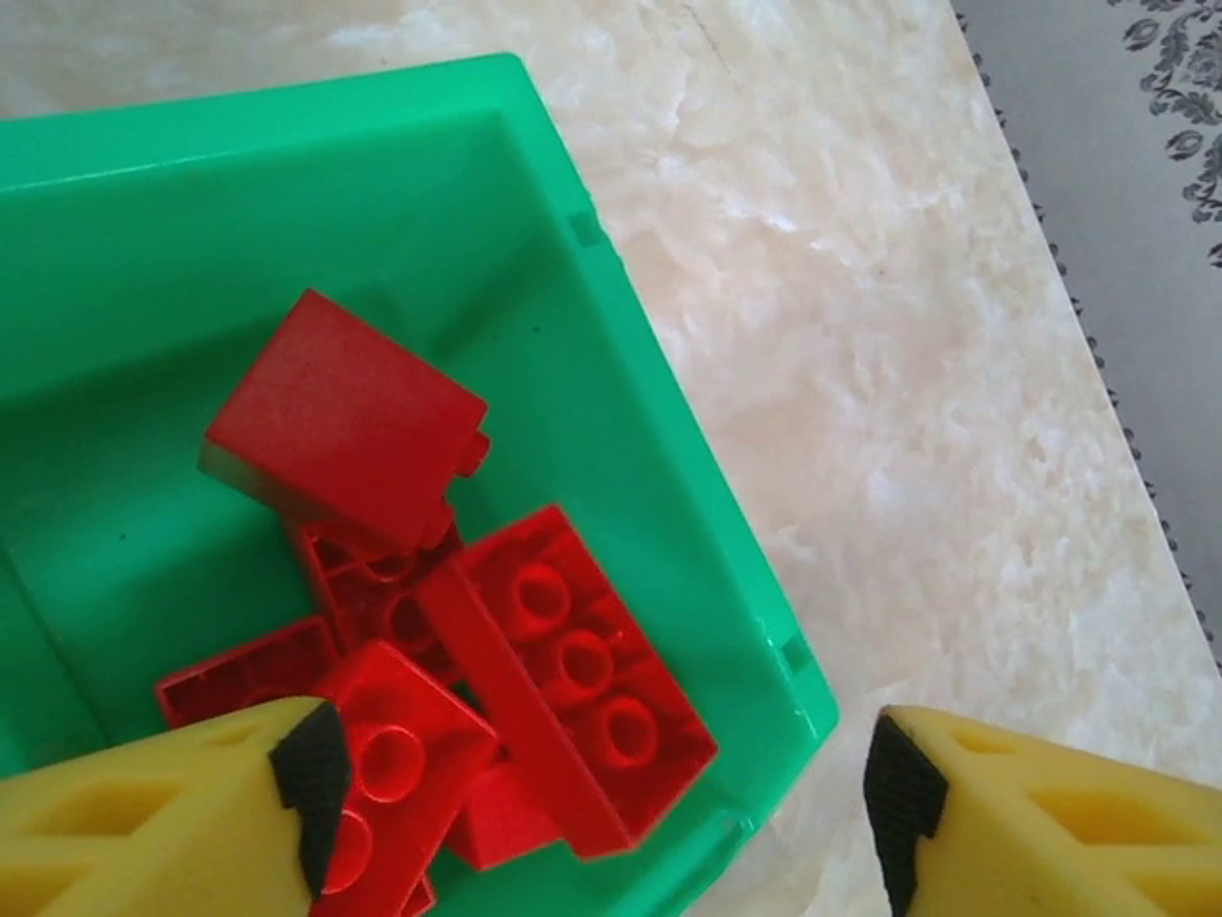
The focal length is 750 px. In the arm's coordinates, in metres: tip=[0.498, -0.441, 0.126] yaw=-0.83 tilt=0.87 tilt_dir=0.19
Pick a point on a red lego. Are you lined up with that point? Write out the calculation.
Red lego: pixel (608, 744)
Where the gripper would land if lowered vertically: (446, 711)
Offset right in the picture ≈ 0.028 m
Offset up in the picture ≈ -0.005 m
Picture right, in the arm's axes = (cos(yaw), sin(yaw)) = (cos(-0.83), sin(-0.83)) = (0.675, -0.738)
Picture up, in the arm's axes = (-sin(yaw), cos(yaw)) = (0.738, 0.675)
Move = offset right · picture right + offset up · picture up = 0.028 · (0.675, -0.738) + (-0.005) · (0.738, 0.675) = (0.015, -0.024) m
New position = tip + move = (0.498, -0.441) + (0.015, -0.024) = (0.513, -0.465) m
Length of the move = √(0.015² + (-0.024)²) = 0.028 m
Lined up (within 0.02 m)? 0.028 ≥ 0.02, so no
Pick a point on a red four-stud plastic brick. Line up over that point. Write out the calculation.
Red four-stud plastic brick: pixel (281, 663)
Where the gripper would land if lowered vertically: (446, 711)
Offset right in the picture ≈ -0.027 m
Offset up in the picture ≈ 0.009 m
Picture right, in the arm's axes = (cos(yaw), sin(yaw)) = (cos(-0.83), sin(-0.83)) = (0.675, -0.738)
Picture up, in the arm's axes = (-sin(yaw), cos(yaw)) = (0.738, 0.675)
Move = offset right · picture right + offset up · picture up = -0.027 · (0.675, -0.738) + 0.009 · (0.738, 0.675) = (-0.012, 0.026) m
New position = tip + move = (0.498, -0.441) + (-0.012, 0.026) = (0.486, -0.415) m
Length of the move = √((-0.012)² + 0.026²) = 0.029 m
Already lined up (within 0.02 m)? 0.029 ≥ 0.02, so no
